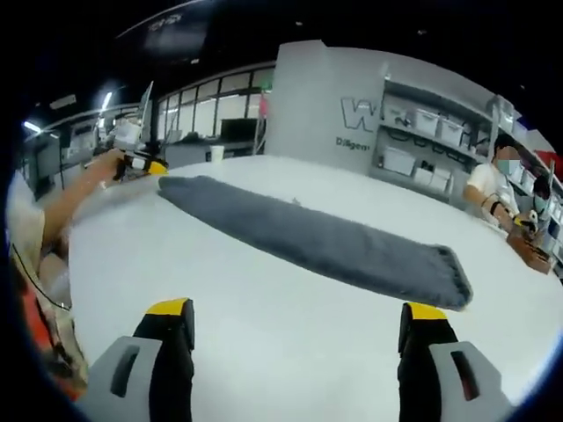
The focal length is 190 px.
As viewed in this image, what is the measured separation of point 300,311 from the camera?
0.586 ft

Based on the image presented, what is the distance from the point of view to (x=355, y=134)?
2358mm

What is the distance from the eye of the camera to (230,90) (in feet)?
11.443

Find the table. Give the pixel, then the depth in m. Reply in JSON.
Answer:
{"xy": [290, 351], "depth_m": 0.135}

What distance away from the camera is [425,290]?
195 mm

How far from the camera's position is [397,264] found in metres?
0.247

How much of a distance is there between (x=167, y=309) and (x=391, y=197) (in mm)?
751

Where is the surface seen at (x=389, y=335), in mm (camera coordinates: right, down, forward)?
(104, 122, 149)

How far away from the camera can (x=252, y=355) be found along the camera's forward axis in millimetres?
126

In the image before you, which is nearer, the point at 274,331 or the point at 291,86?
the point at 274,331

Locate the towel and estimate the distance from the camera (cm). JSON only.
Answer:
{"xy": [325, 247], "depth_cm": 27.4}

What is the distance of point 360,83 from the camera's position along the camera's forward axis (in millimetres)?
2027

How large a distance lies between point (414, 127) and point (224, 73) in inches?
165.50

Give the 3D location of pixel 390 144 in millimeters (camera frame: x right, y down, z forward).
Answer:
(1372, -1046, 2177)

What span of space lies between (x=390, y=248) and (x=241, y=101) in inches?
172.79

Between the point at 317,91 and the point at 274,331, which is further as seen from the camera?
the point at 317,91

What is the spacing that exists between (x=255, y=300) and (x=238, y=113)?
4.411 meters

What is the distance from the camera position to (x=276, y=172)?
743mm

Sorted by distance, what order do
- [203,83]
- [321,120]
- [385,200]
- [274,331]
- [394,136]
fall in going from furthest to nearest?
[203,83], [321,120], [394,136], [385,200], [274,331]
